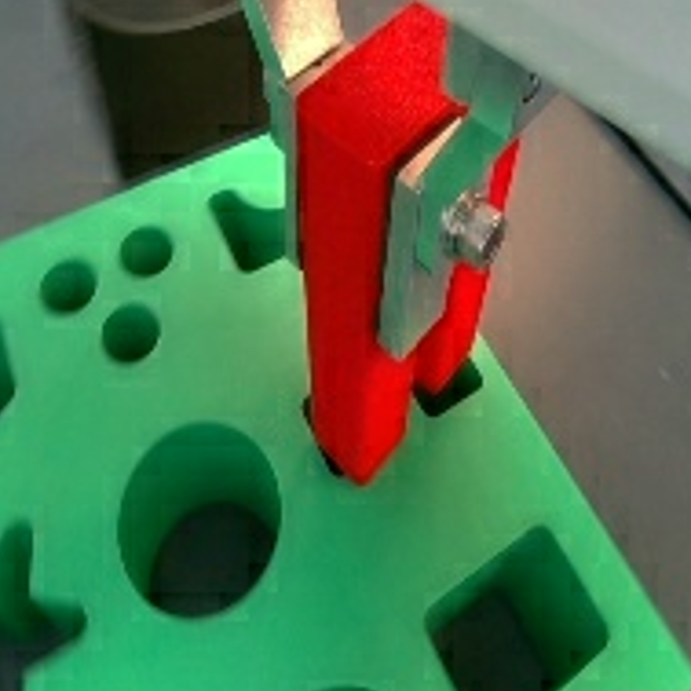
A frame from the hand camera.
Could you estimate how far point <173, 605> is from the camera?
A) 67.9cm
B) 21.6cm
C) 38.3cm
D) 12.2cm
Answer: B) 21.6cm
Could you estimate how far point <305, 429> is from the camera?
A) 7.5cm
B) 20.2cm
C) 33.1cm
D) 12.3cm
Answer: B) 20.2cm
Could you estimate how far the green block seen at <568, 513> is from the camera?
A) 19.6cm
B) 93.5cm
C) 204.0cm
D) 42.8cm
Answer: A) 19.6cm
Could you estimate how far point <528, 499> is from the camera?
A) 34.8cm
B) 19.8cm
C) 61.4cm
D) 108.1cm
Answer: B) 19.8cm
Could you estimate how far point <524, 685> is from the camera?
A) 21.5cm
B) 12.5cm
C) 37.2cm
D) 64.2cm
Answer: A) 21.5cm
Could you estimate how far point <20, 506> is from the camera?
A) 32.3cm
B) 5.5cm
C) 17.9cm
D) 10.0cm
Answer: C) 17.9cm
